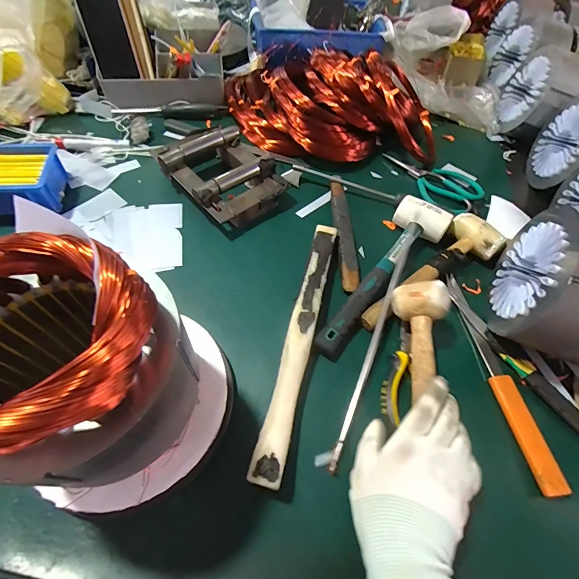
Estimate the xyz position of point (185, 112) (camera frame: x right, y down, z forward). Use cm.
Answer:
(-19.9, -33.8, 62.5)

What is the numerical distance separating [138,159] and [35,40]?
24.8 centimetres

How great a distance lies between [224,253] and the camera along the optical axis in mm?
477

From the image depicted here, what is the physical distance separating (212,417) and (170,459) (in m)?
0.05

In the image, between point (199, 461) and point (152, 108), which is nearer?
point (199, 461)

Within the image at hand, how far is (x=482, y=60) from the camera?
726 mm

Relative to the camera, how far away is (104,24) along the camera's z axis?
0.56 metres

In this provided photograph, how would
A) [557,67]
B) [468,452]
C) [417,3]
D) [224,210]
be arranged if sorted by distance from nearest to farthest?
[468,452]
[224,210]
[557,67]
[417,3]

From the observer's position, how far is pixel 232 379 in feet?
1.19

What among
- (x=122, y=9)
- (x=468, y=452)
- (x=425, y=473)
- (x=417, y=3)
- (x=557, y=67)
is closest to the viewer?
(x=425, y=473)

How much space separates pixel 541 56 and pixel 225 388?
803mm

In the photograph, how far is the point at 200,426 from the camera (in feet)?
1.06

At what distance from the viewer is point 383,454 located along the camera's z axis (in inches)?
11.33

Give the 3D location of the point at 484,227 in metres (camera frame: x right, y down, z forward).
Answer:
(0.283, -0.090, 0.474)

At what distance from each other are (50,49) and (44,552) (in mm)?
723

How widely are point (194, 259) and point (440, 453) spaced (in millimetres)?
369

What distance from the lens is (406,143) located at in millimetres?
578

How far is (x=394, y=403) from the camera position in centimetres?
34.8

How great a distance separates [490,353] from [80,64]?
2.789 ft

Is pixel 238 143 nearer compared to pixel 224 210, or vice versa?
pixel 224 210

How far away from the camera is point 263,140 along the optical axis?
2.128 feet

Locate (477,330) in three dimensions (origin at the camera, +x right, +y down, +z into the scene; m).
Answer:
(0.241, 0.052, 0.419)

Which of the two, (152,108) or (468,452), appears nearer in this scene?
(468,452)
